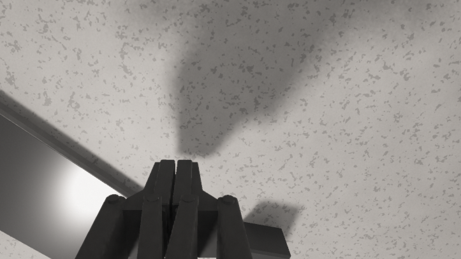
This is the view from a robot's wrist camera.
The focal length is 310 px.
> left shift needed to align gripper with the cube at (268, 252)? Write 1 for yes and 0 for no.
0
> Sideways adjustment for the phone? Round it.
Approximately 4 in left.
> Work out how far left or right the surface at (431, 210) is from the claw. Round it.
Probably 6 in right.
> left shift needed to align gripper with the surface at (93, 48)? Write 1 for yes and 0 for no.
1
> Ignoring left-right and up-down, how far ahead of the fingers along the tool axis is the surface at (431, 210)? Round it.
1 in forward.
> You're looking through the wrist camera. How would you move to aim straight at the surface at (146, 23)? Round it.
It needs 1 in left and 3 in up.
